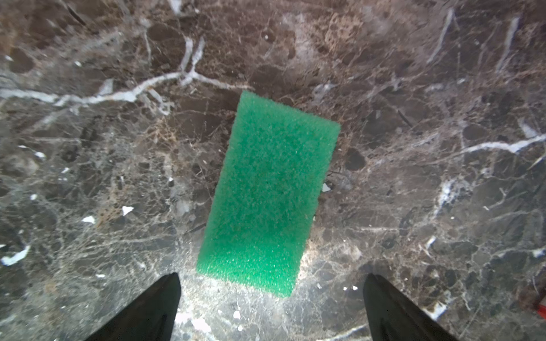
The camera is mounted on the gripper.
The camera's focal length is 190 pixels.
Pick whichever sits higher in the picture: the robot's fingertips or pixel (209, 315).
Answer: the robot's fingertips
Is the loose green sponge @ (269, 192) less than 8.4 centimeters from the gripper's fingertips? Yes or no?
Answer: yes
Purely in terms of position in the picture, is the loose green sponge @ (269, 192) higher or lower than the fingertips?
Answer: higher
